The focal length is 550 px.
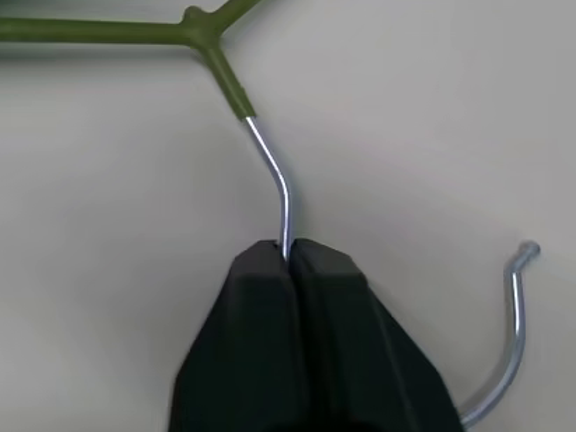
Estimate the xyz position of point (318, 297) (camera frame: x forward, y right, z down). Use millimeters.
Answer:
(74, 4, 11)

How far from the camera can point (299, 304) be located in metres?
0.076

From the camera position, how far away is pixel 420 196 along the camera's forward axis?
0.345 feet

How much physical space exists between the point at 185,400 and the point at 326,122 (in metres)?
0.059

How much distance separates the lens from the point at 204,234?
0.097 meters

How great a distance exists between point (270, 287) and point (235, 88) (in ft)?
0.138

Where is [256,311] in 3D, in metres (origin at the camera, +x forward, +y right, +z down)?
(0.069, -0.004, 0.012)

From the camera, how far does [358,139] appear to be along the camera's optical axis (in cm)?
10.4

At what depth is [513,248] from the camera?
0.108 metres

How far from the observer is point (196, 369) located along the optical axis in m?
0.065

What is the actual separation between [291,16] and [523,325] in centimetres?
7.2

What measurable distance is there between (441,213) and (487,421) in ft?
0.122

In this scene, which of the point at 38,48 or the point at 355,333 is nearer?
the point at 355,333

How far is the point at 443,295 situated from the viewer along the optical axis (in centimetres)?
10.3

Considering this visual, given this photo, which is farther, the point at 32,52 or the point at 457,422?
the point at 32,52

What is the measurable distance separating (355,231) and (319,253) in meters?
0.018

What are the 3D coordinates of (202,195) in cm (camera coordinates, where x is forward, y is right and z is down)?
(9.9, -1.6, -0.4)

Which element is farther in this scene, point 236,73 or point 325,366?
point 236,73

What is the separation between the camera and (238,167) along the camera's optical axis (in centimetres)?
10.2

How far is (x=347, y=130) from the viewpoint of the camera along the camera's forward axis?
0.341 ft
